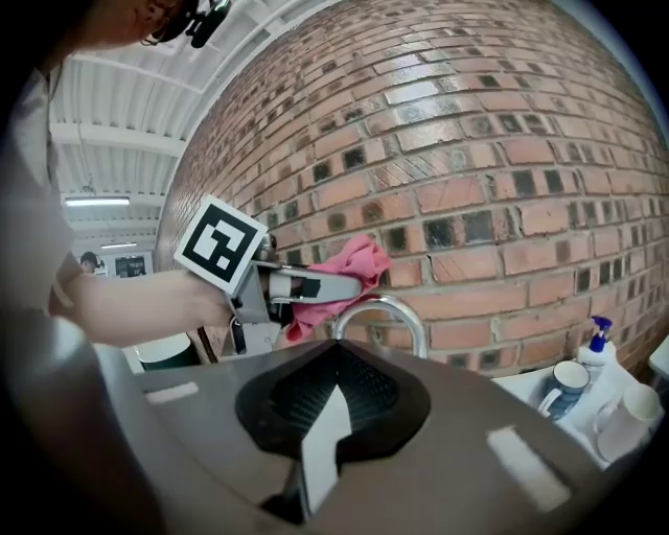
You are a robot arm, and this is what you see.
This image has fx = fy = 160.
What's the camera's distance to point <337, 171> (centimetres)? 30.5
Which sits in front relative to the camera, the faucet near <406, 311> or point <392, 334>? faucet near <406, 311>
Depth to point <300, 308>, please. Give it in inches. 6.8
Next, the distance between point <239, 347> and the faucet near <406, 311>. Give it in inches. 8.1
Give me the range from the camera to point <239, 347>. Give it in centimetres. 14.6
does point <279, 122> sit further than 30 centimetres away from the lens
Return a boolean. true
